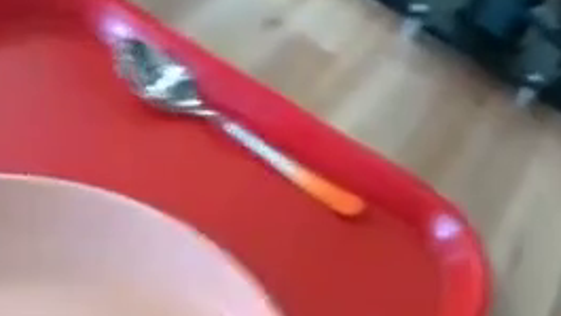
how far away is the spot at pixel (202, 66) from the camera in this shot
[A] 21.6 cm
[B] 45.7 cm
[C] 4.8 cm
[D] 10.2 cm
B
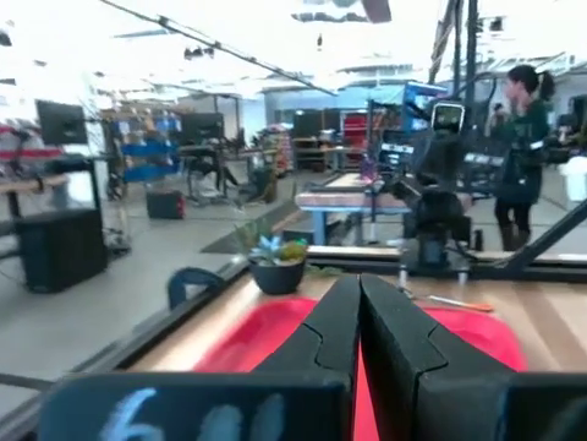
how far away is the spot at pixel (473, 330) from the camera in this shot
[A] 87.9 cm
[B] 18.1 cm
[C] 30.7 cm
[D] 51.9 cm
D
